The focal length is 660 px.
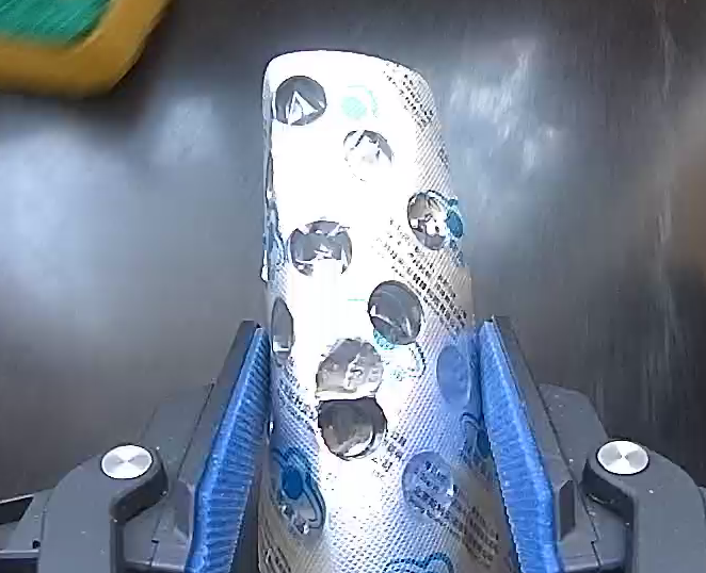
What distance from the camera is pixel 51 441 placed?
0.571ft

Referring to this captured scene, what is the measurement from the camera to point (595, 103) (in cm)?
21.0

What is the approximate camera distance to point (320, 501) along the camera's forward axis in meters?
0.102

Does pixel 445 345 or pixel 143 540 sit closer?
pixel 143 540

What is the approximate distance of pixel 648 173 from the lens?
202mm

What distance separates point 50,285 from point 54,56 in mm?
74

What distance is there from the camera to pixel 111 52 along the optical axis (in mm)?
193

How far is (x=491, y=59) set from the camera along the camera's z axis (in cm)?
21.6

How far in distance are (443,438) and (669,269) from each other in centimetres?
12.4

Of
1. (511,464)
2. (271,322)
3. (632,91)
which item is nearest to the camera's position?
(511,464)

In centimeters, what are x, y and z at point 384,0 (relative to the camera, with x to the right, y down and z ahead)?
(1.1, -10.4, 22.4)

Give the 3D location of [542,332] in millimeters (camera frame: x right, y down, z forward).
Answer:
(55, 15, 186)

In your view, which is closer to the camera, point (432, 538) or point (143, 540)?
point (143, 540)

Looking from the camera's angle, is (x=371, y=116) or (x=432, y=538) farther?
(x=371, y=116)

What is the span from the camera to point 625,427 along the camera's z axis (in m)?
0.177

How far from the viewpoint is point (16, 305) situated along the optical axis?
0.186m

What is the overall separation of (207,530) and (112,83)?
172mm

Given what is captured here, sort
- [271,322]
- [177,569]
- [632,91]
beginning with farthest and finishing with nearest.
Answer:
[632,91]
[271,322]
[177,569]

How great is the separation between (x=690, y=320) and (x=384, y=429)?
13.0 cm

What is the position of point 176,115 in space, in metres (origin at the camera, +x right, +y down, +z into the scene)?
(-0.059, -0.056, 0.207)

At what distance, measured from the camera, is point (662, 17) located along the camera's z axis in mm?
224

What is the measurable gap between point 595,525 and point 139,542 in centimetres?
5.5
